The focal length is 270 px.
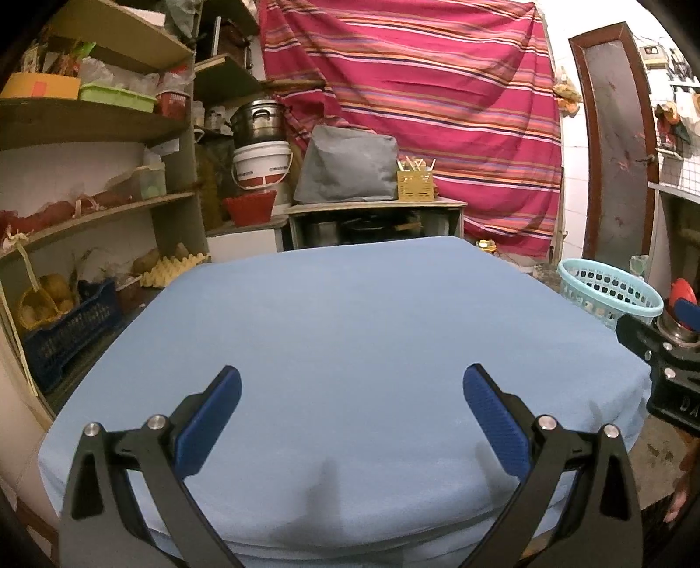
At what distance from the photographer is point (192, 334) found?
0.324 meters

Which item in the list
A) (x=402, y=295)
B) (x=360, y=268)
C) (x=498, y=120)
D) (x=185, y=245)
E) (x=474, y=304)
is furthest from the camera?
(x=498, y=120)

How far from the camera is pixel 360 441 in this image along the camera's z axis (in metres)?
0.174

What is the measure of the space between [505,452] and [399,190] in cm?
112.7

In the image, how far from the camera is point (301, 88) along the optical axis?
46.72 inches

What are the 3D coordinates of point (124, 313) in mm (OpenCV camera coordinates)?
(-630, 72, 549)

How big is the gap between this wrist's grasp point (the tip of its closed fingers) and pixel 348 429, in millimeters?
92

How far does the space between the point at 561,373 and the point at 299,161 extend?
137.7 cm

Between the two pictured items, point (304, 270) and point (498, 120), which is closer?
point (304, 270)

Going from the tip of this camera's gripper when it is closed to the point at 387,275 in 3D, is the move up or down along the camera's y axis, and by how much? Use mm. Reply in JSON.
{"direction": "up", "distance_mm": 56}

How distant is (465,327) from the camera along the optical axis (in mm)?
297

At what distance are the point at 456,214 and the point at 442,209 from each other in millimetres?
68

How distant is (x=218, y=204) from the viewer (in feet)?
3.735

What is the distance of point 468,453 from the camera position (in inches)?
5.92

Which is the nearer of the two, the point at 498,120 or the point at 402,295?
the point at 402,295

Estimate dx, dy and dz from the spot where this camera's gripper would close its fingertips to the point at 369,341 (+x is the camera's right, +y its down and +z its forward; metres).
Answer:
(0.022, 0.025, 0.163)

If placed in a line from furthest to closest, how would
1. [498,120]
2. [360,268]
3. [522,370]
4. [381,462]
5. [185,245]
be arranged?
[498,120] → [185,245] → [360,268] → [522,370] → [381,462]

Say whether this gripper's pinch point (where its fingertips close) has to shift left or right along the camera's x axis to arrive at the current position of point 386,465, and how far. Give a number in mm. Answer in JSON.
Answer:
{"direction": "right", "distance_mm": 25}

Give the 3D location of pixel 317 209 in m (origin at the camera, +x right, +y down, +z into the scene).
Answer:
(-0.134, -0.317, 1.054)

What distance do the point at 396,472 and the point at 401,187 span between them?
108.8cm

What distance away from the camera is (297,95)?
119.7 cm

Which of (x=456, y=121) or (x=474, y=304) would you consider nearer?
(x=474, y=304)

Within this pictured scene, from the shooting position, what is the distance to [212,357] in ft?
0.908

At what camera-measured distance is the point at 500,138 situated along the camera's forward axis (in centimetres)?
125.3

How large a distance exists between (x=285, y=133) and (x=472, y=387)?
1418 mm

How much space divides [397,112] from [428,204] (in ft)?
2.101

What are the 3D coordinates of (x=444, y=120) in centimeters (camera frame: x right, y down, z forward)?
(52.6, -93.3, 123.2)
